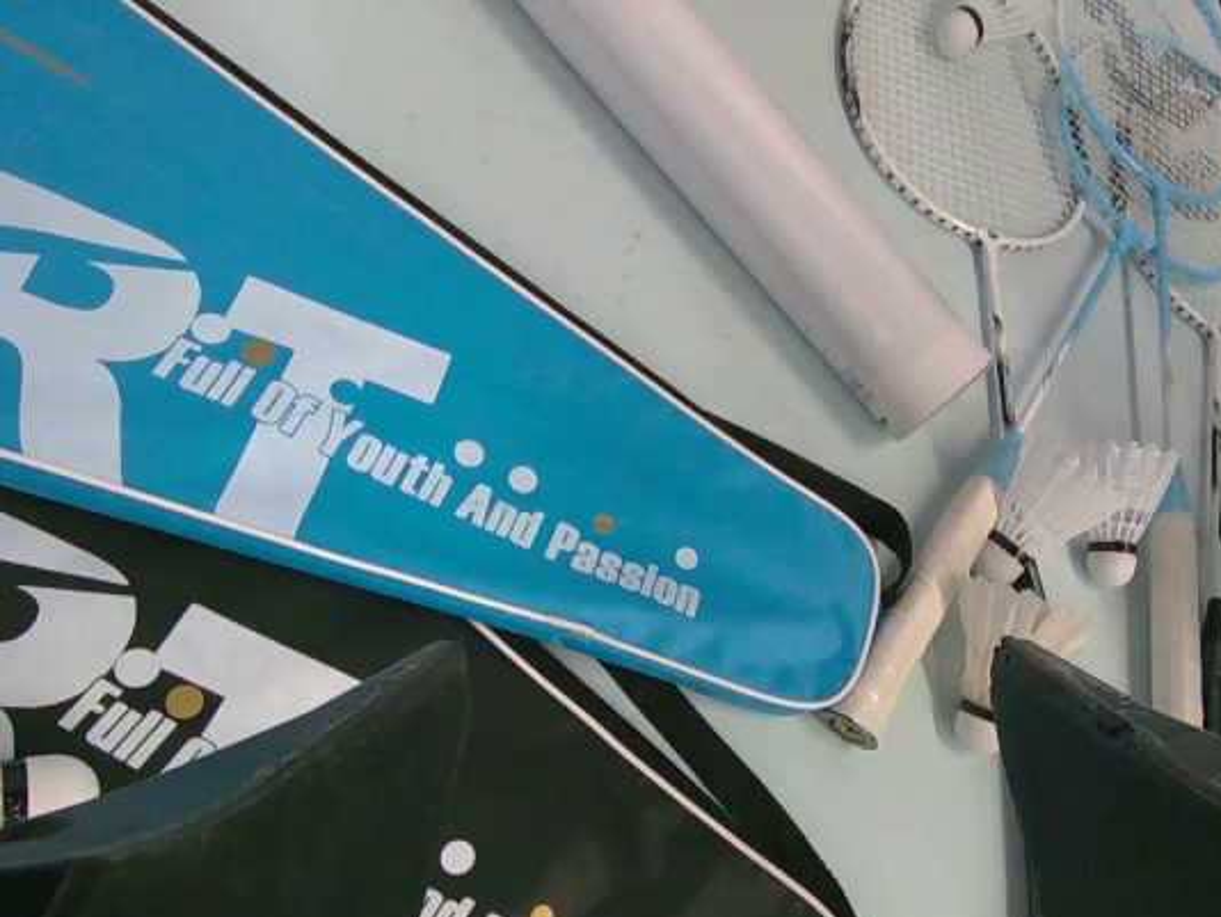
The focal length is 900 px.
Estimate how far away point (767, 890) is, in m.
0.36
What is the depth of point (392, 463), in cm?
35.1
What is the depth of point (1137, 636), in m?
0.51
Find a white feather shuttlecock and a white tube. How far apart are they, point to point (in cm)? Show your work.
White feather shuttlecock: at (1059, 497), depth ≈ 45.2 cm
White tube: at (682, 97), depth ≈ 43.7 cm
Gap in the image plane ≈ 27.3 cm
Depth gap = 45.2 - 43.7 = 1.5 cm
Distance = √(gap in the image plane² + depth gap²) = √(27.3² + 1.5²) = 27.3 cm
